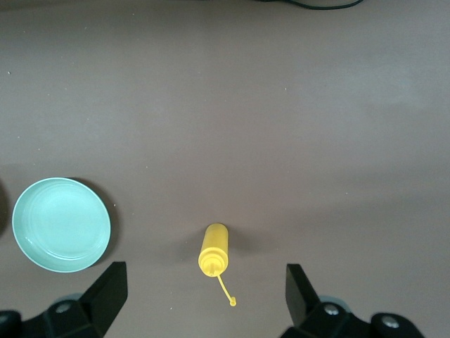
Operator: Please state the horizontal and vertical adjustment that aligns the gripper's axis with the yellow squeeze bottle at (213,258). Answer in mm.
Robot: left by 8mm; down by 108mm
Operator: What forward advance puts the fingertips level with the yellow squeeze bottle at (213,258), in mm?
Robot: 250mm
